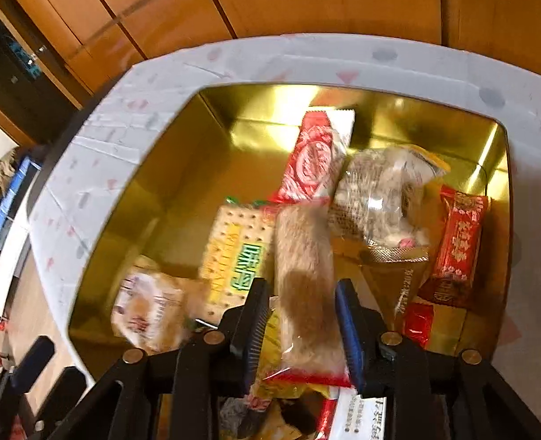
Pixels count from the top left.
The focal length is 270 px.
Depth to the surface at (124,127), please.
42.7 centimetres.
What's the difference between how far the surface at (306,167) is and how far the surface at (377,177) is from the camera?
3.9 centimetres.
How far from the surface at (499,25) is the surface at (302,251)?
36.1 centimetres.
Which object, the surface at (302,251) or the surface at (253,7), has more distance to the camera?
The surface at (253,7).
